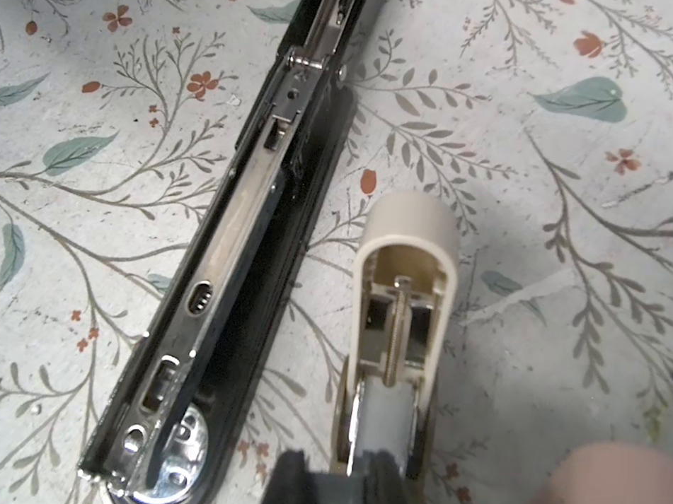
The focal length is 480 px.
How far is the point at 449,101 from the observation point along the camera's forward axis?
0.606 ft

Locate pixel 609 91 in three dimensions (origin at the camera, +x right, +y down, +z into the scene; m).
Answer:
(0.106, -0.059, 0.180)

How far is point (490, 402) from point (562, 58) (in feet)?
0.422

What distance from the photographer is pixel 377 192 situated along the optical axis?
17.6 centimetres

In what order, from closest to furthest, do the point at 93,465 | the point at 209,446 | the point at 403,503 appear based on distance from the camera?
the point at 403,503 < the point at 93,465 < the point at 209,446

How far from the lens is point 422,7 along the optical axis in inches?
7.84

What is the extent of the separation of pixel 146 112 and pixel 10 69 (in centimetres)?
7.3

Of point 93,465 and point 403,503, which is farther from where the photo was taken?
point 93,465

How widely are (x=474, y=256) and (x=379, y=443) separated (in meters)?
0.068

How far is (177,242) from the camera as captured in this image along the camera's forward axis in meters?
0.178

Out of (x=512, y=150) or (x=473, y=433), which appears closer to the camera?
(x=473, y=433)

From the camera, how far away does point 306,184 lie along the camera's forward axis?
171 mm

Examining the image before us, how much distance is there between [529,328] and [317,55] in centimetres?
11.3

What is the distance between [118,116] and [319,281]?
110 mm

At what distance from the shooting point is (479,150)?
17.8 cm

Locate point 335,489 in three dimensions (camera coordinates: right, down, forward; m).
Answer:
(0.000, 0.038, 0.085)

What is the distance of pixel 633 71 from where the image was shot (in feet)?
0.594

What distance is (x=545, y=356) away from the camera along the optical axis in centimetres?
15.6

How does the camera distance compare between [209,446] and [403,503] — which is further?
[209,446]

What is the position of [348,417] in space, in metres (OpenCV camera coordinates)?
(0.003, 0.042, 0.136)

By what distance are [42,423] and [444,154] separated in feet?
0.540

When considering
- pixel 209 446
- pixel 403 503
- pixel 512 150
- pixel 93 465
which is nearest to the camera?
pixel 403 503

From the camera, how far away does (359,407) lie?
0.135m
